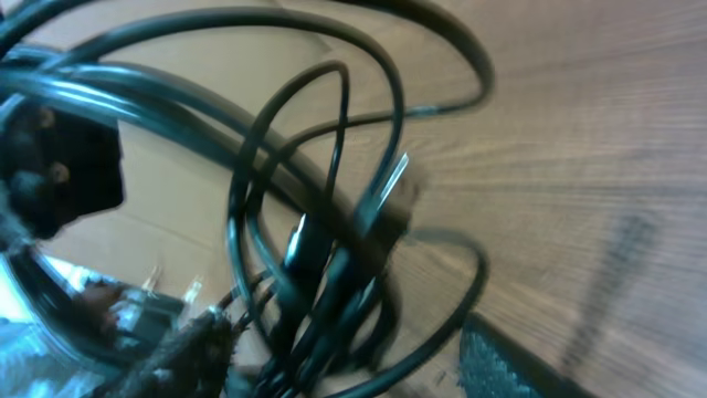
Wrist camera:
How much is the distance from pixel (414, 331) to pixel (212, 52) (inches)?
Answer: That's roughly 32.3 in.
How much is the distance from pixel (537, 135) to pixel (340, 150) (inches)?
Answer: That's roughly 13.7 in.
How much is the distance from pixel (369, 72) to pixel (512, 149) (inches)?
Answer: That's roughly 16.0 in.
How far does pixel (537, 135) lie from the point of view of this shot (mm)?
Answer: It's 322 mm away.
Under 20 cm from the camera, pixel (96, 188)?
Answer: Yes.
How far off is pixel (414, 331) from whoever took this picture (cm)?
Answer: Pixel (414, 331) sits about 32.9 cm away.
